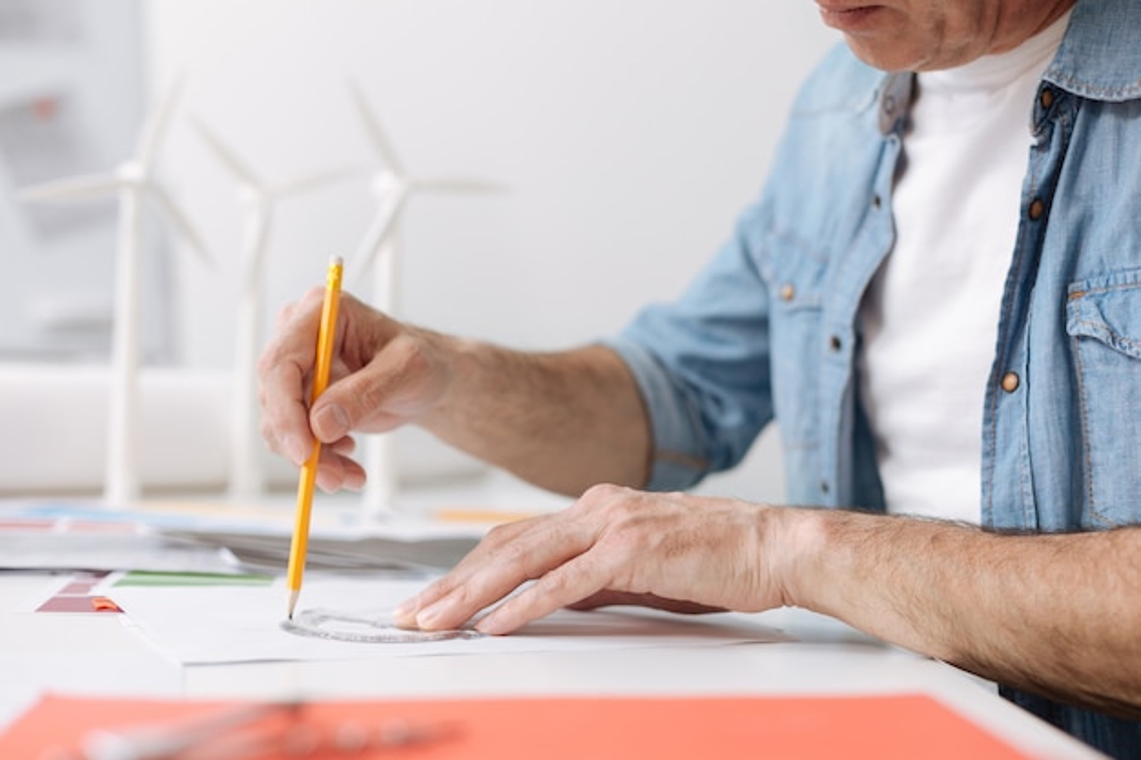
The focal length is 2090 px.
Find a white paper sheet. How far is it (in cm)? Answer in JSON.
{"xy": [267, 638], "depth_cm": 89.7}
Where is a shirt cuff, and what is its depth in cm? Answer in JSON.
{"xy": [666, 420], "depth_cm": 135.2}
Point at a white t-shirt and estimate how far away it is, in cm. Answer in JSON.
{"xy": [948, 277], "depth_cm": 120.3}
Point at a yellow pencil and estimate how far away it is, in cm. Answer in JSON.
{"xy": [316, 452], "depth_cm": 103.5}
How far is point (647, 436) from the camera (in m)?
1.344
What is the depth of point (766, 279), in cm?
134.5
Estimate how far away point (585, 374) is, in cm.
132.0
